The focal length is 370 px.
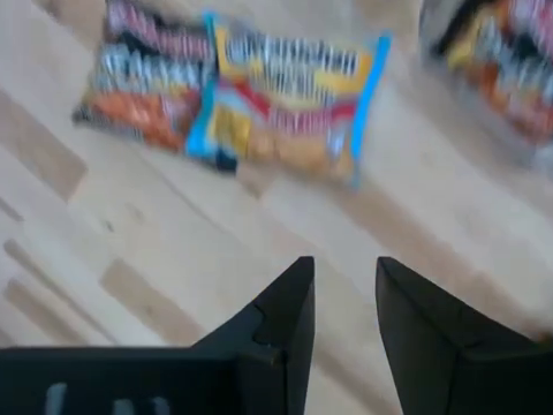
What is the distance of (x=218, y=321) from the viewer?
1.205ft

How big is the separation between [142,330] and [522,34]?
403mm

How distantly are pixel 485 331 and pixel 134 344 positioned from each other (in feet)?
1.298

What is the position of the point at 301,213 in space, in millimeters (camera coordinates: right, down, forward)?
(23, 6, 337)

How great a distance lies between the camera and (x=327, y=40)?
314 mm

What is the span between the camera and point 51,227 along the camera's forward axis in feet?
1.302

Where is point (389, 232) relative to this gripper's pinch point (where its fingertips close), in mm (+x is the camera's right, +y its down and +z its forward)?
(78, 2, 211)

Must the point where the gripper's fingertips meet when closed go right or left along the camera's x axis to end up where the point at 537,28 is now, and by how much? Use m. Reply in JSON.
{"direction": "right", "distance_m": 0.127}

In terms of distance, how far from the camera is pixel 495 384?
0.150 ft

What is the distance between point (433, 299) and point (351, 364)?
29.7 cm

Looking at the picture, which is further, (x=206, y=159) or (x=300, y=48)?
(x=206, y=159)

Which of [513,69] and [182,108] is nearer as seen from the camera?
[513,69]

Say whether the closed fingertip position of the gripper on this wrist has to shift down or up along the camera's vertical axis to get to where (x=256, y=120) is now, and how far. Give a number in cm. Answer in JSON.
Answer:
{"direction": "up", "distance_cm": 8.6}

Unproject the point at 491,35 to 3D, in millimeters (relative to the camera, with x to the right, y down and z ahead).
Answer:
(136, -110, 223)

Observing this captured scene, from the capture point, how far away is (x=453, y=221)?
0.999 ft

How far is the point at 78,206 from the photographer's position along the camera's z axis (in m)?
0.387

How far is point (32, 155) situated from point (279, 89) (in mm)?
273

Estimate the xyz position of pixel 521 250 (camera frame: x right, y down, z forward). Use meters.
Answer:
(0.206, 0.036, 0.293)

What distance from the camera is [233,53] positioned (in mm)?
269

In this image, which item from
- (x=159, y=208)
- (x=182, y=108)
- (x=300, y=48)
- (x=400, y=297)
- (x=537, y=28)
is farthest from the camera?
(x=159, y=208)

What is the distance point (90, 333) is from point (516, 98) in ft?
1.446

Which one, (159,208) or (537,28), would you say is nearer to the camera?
(537,28)

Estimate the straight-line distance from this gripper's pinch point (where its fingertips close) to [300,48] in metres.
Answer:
0.200

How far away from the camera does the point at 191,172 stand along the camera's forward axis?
35.7cm

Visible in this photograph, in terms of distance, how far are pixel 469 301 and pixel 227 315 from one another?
22.3 cm

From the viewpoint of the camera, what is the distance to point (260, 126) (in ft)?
0.947

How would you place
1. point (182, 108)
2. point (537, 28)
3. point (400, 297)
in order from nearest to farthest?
point (400, 297) < point (537, 28) < point (182, 108)
